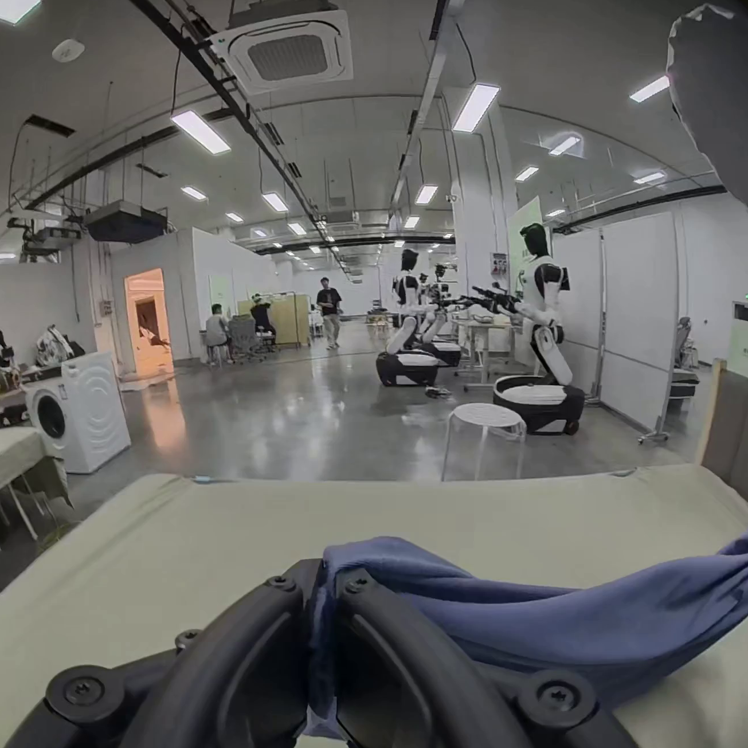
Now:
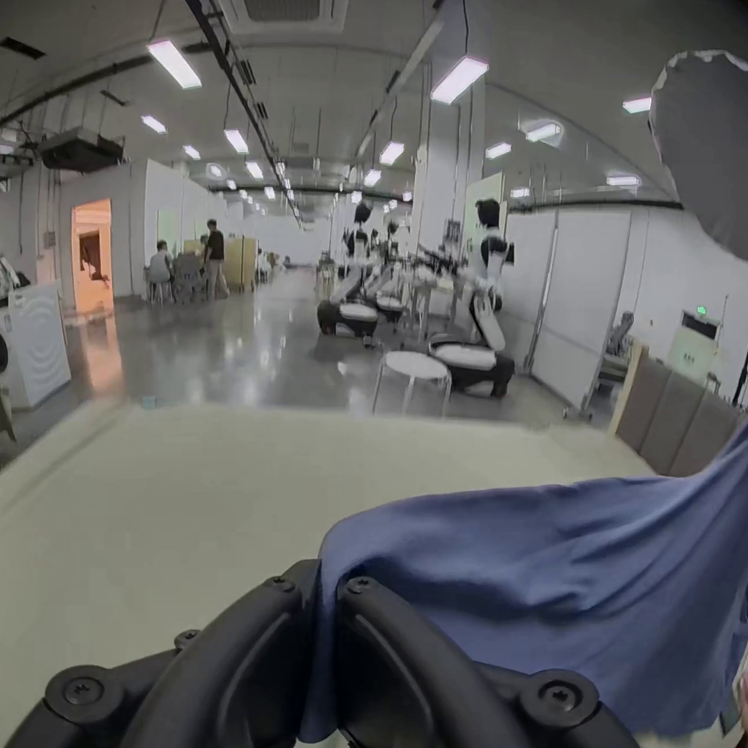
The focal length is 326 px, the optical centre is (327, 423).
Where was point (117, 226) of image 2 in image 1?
[170, 293]
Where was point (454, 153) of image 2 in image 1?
[486, 184]
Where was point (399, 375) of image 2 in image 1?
[471, 426]
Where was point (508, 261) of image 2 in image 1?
[564, 287]
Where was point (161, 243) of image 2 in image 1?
[215, 307]
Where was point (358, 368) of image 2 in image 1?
[423, 418]
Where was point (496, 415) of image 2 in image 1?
[574, 457]
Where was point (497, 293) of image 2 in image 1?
[558, 323]
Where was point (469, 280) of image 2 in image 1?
[527, 315]
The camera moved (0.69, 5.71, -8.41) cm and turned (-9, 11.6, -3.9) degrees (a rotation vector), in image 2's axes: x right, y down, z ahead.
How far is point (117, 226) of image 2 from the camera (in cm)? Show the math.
Same point in image 1: (170, 293)
Lens distortion: too large to triangulate
Depth ≈ 507.4 cm
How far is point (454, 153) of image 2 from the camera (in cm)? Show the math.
Same point in image 1: (486, 184)
Lens distortion: too large to triangulate
Depth ≈ 423.4 cm
